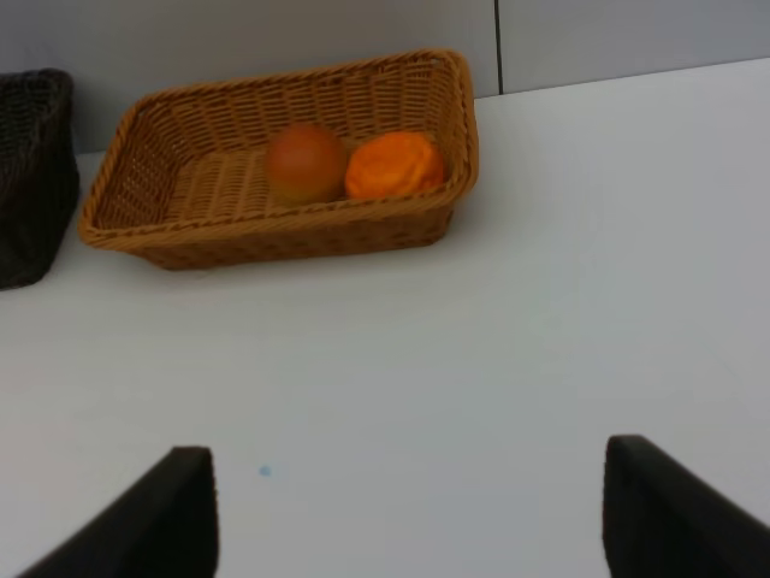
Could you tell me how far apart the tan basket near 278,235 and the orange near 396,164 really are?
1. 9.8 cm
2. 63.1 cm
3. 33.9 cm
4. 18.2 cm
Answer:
1
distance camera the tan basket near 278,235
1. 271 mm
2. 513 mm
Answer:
2
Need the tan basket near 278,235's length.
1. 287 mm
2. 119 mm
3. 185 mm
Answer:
1
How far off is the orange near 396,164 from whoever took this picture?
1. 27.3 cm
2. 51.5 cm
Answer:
2
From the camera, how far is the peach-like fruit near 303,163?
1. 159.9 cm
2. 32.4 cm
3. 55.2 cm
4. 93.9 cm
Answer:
3
